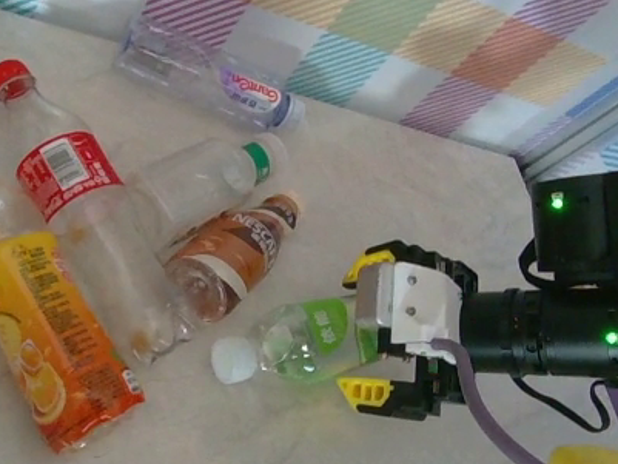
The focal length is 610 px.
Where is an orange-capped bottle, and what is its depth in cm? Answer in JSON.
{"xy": [73, 376], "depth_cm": 33.8}
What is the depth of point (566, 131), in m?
0.803
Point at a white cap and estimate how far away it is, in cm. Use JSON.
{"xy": [233, 353], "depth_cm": 46.5}
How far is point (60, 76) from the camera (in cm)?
51.1
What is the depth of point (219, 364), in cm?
45.6
